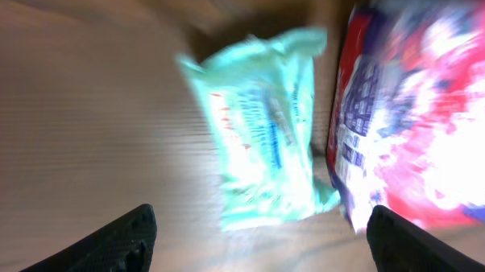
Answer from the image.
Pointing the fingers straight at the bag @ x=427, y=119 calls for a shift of 80 millimetres right and 22 millimetres up.
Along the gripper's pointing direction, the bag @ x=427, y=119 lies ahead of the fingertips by 41 millimetres.
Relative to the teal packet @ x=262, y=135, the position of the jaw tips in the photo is lower.
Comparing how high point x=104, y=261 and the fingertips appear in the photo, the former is lower.
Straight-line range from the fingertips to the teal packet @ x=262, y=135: 59 millimetres.
